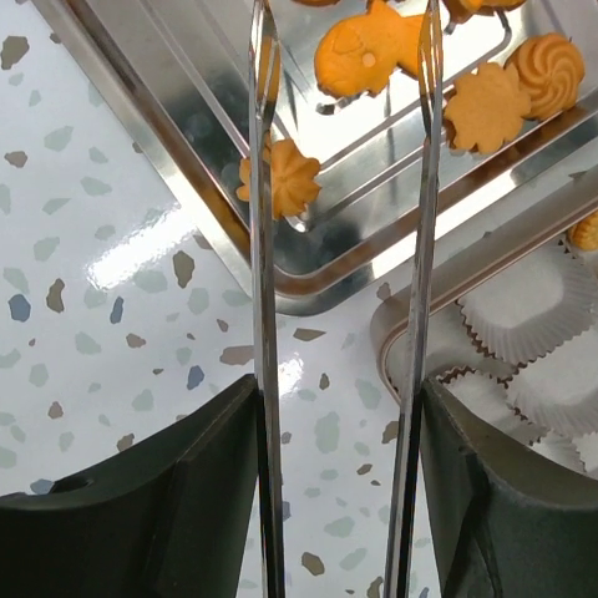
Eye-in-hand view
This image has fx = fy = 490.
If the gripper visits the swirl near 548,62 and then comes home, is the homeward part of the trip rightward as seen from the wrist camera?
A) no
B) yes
A)
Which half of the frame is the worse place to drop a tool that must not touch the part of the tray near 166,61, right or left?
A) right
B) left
B)
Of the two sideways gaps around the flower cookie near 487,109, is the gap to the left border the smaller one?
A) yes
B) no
B)
